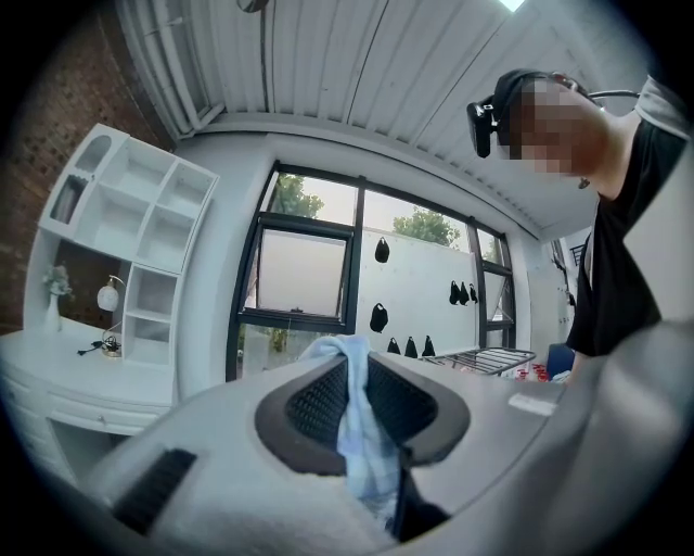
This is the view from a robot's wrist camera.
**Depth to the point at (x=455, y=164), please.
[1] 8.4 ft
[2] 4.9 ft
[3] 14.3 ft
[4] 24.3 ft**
[2]

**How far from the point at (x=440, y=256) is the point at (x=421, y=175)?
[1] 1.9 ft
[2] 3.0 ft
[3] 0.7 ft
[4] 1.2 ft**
[2]

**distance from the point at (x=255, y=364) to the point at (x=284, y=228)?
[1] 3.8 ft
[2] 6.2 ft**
[1]

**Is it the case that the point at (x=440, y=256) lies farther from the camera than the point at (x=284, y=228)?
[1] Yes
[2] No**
[1]

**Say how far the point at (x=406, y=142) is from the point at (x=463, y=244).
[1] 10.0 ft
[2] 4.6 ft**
[2]

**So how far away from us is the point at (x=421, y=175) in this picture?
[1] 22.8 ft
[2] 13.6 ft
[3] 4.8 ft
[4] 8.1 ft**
[3]

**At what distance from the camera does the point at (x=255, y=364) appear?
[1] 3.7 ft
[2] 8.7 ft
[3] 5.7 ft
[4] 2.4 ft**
[1]

